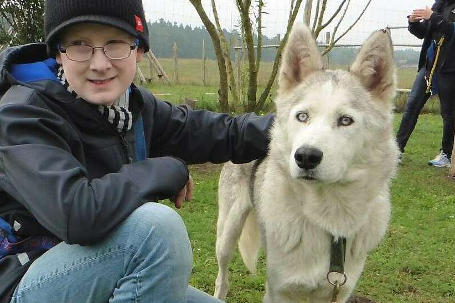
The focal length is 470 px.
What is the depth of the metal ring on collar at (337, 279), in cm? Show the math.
Opposite edges: (326, 279), (346, 279)
Actual size ≈ 8.5 cm
Size in the image = 346 - 326 = 20 px
Distance from the camera = focal length * actual size / size in the image = 470 * 8.5 / 20 = 199.8 cm
